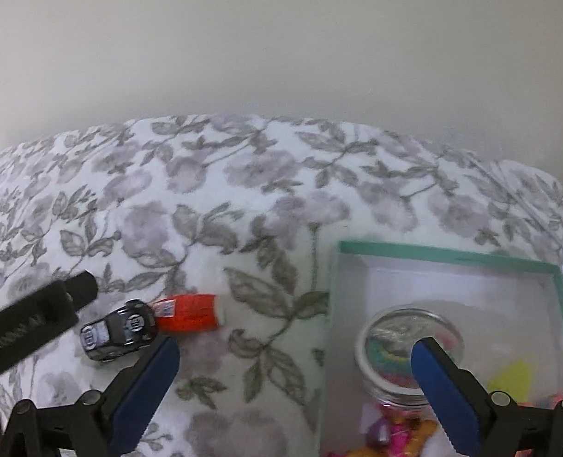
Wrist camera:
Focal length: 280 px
<question>Find the distance between pixel (108,46) and the camera.</question>
<answer>30.5 cm, roughly.</answer>
<question>Which is closer: pixel (415,456), pixel (261,32)?</question>
<answer>That's pixel (415,456).</answer>
<question>Is pixel (186,269) in front of pixel (256,182), as seen from the camera? (Y/N)</question>
<answer>Y</answer>
<question>How much distance lies between pixel (261,32) and pixel (256,182), point to point?</question>
<answer>They're about 19.5 cm apart.</answer>
<question>i need the depth for pixel (125,292)</question>
<answer>Roughly 21.3 cm.</answer>
